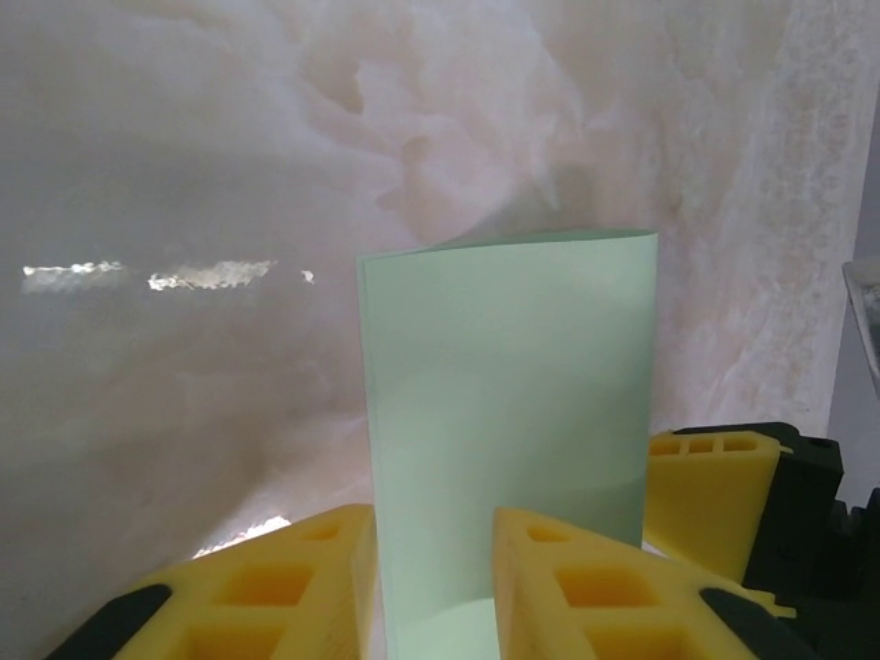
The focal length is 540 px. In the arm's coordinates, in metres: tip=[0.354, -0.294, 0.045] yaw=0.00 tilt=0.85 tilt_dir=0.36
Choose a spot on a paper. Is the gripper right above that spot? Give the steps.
Paper: at (508, 385)
Spot straight below the gripper: (338, 481)
Gap right in the image ≈ 0.031 m
Gap up in the image ≈ 0.019 m
Image right, in the arm's axes = (cos(yaw), sin(yaw)) = (cos(0.00), sin(0.00)) = (1.000, 0.000)
Image up, in the arm's axes = (-sin(yaw), cos(yaw)) = (0.000, 1.000)
Move = gap right × image right + gap up × image up = 0.031 × (1.000, 0.000) + 0.019 × (0.000, 1.000) = (0.031, 0.019) m
Target = tip + move = (0.354, -0.294) + (0.031, 0.019) = (0.385, -0.275) m
Length of the move = √(0.031² + 0.019²) = 0.036 m
Lined up (within 0.02 m)? 0.036 ≥ 0.02, so no
